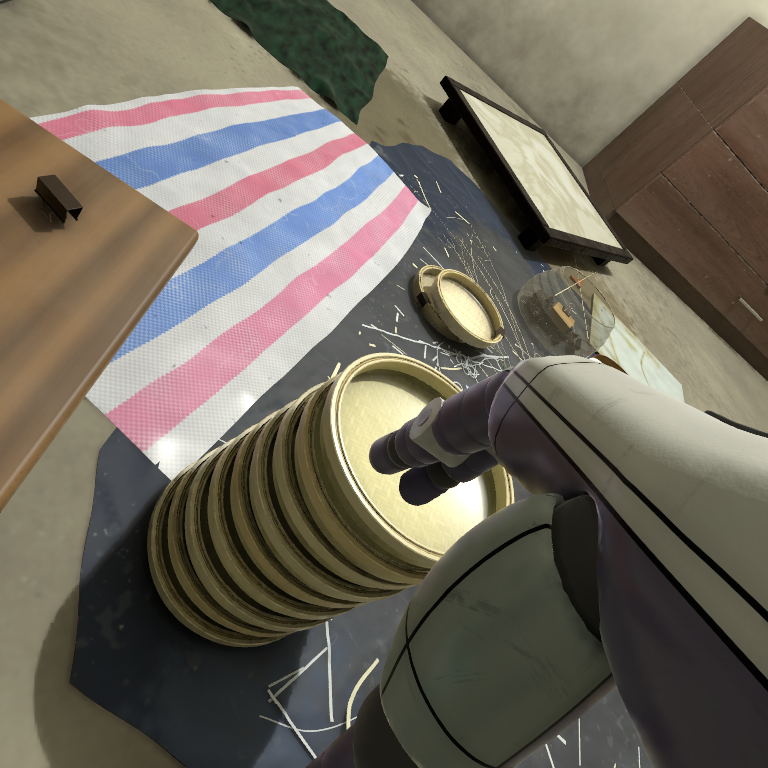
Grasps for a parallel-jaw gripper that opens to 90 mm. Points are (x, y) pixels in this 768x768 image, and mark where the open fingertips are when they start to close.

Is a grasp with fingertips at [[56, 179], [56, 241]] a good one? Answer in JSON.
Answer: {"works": true}

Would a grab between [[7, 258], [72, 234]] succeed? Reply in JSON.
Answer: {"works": false, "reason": "finger_hits_object"}

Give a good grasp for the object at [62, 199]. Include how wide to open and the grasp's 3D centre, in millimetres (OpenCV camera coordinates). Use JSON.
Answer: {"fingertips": [[14, 186], [91, 230]], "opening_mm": 57, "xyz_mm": [-249, -132, 419]}

